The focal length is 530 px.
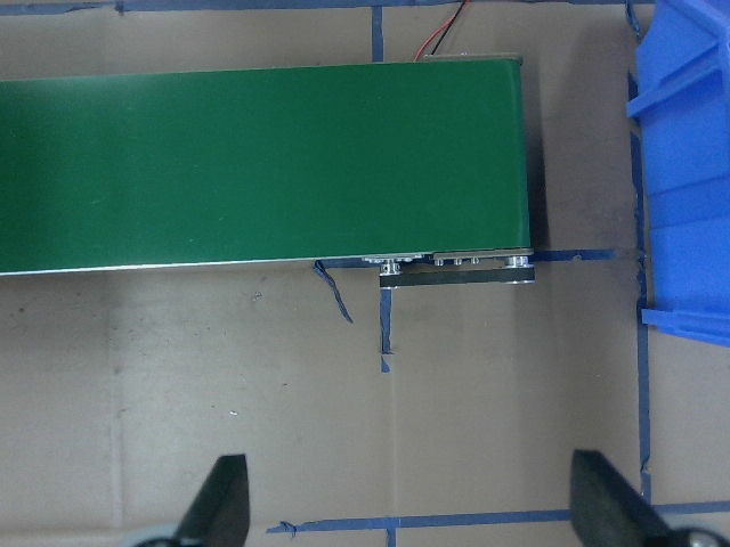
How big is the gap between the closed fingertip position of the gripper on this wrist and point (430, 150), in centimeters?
30.2

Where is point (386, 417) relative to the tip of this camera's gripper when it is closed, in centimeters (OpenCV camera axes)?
(0.5, 7.4, 32.4)

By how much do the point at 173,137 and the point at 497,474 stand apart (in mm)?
403

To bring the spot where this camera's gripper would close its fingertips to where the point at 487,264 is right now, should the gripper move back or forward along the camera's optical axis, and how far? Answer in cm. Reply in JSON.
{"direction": "forward", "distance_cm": 26.0}

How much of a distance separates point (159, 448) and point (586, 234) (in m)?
0.437

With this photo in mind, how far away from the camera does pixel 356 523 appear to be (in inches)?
19.02

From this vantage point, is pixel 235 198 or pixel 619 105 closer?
pixel 235 198

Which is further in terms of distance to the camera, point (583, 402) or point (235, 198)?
point (583, 402)

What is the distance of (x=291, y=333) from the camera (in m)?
0.483

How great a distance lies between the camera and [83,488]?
1.567ft

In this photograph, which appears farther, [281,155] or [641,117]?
[641,117]

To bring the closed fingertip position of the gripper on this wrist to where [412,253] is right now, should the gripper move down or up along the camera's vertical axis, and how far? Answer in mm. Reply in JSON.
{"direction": "up", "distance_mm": 73}

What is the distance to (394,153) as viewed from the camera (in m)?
0.416

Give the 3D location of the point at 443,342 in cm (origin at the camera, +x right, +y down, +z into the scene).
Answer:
(6.9, 6.3, 48.6)

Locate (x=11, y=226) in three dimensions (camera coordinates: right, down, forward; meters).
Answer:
(-0.274, -0.037, 0.407)

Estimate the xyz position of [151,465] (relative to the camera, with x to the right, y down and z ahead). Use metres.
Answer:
(-0.196, 0.174, 0.479)

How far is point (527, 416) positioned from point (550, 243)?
0.528ft

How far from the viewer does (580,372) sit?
489mm

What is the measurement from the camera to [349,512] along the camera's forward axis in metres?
0.483

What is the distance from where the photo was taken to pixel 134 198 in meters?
0.410

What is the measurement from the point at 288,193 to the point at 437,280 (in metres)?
0.137

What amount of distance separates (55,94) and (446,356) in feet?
1.275

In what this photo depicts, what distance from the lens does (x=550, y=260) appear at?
489mm

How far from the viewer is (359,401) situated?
48.4cm

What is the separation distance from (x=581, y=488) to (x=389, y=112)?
0.335m
